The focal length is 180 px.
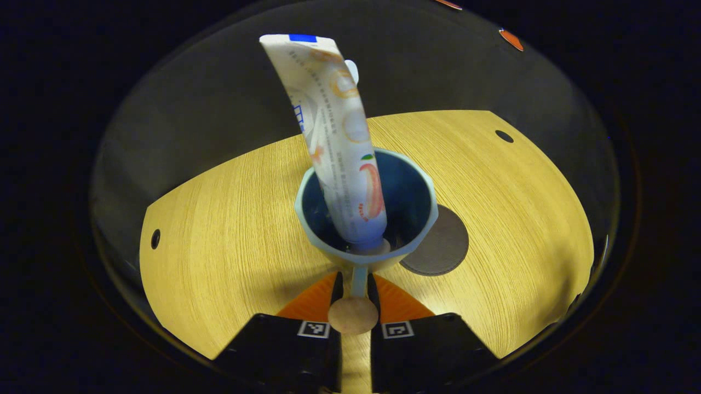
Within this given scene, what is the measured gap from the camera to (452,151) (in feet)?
0.932

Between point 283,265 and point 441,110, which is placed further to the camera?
point 441,110

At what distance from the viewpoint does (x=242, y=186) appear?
0.273 metres

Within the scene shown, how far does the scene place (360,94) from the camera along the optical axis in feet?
0.875

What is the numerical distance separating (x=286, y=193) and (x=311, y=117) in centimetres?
19.9

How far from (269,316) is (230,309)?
0.188 metres

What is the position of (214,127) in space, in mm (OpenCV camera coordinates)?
(-246, -153, 215)

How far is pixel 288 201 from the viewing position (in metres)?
0.249

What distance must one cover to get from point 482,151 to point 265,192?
1.415ft

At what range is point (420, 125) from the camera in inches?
13.16

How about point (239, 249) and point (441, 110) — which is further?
point (441, 110)

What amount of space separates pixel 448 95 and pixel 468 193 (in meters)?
0.291

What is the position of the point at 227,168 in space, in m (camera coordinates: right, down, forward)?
(-0.268, -0.081, 0.306)

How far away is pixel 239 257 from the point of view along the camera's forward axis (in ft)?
0.654

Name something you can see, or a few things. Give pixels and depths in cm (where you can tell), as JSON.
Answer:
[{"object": "white toothpaste tube", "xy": [334, 120], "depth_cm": 7.7}, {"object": "round wooden knob", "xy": [352, 316], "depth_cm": 6.9}, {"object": "wooden table", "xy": [230, 230], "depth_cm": 22.5}, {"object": "dark round coaster", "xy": [442, 249], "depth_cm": 18.8}, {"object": "pale blue cup", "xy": [411, 201]}]

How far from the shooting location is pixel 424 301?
155 mm

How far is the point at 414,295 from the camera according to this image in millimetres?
162

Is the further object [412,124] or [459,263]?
[412,124]
